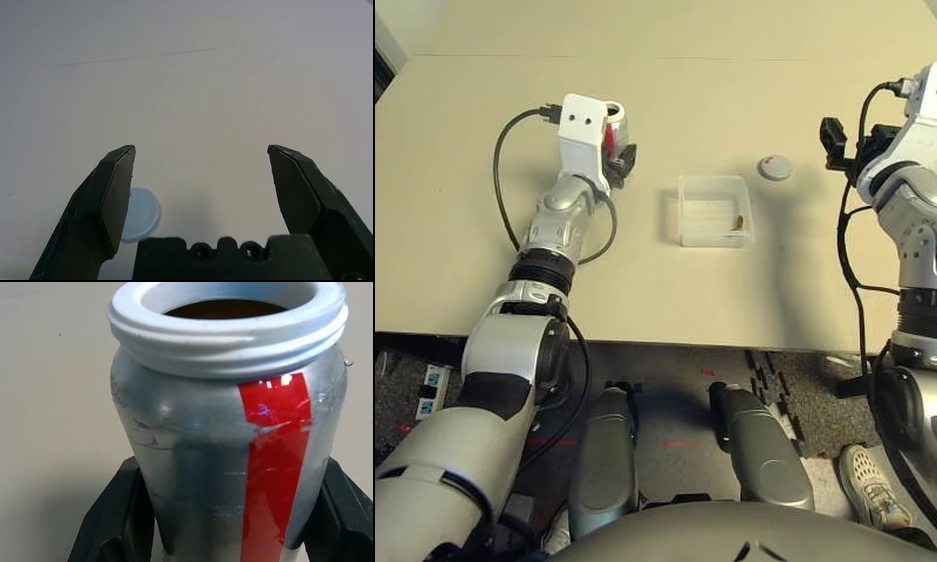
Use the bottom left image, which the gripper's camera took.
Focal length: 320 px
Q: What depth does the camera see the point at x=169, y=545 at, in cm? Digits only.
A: 9.3
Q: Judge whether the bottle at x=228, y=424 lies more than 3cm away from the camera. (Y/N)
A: Y
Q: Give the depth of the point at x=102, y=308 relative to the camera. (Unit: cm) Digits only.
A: 30.3
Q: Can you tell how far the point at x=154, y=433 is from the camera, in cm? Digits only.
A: 6.6
